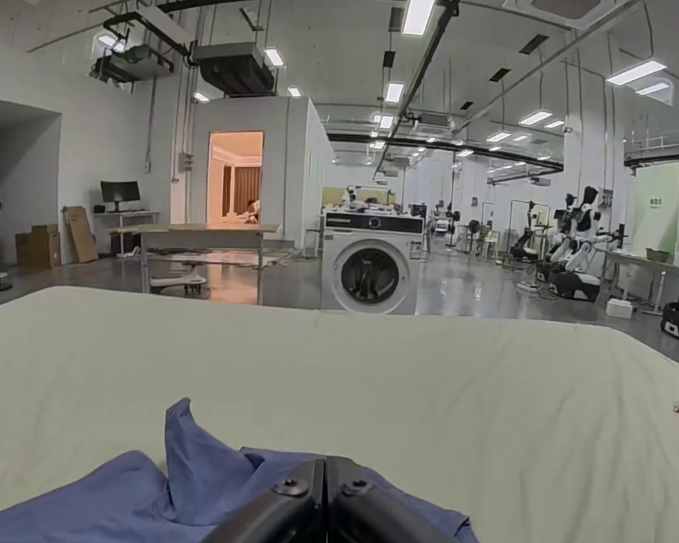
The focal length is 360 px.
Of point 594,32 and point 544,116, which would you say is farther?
point 544,116

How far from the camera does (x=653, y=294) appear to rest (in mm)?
4215

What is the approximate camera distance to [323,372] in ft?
2.032

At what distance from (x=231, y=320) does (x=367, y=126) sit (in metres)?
8.632

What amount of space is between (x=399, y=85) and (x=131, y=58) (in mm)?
5058

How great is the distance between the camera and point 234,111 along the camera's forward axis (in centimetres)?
667.4

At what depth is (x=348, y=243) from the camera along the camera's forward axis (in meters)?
2.117

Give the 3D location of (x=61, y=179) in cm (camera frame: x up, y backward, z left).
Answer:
(145.7, -429.2, 408.2)

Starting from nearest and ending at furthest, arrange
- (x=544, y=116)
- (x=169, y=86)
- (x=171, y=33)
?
(x=171, y=33) < (x=169, y=86) < (x=544, y=116)

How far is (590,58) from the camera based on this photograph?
17.674 feet

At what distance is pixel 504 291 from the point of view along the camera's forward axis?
460.0 cm

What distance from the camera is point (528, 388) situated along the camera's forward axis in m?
0.572

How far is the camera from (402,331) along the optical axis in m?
0.866

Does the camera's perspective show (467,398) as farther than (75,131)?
No

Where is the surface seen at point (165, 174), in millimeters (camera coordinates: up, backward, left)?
(1851, -6119, 3195)

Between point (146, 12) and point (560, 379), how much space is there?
525.0cm

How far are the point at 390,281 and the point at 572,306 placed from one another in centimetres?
308.5

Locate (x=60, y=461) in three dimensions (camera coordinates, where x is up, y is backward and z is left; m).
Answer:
(-0.215, -0.302, 0.328)

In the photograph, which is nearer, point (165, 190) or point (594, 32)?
point (594, 32)

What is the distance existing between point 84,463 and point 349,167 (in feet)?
27.991

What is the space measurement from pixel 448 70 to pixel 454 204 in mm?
3732

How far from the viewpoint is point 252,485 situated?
1.042 feet

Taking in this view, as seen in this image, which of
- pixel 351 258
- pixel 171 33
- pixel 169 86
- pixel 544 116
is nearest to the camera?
pixel 351 258
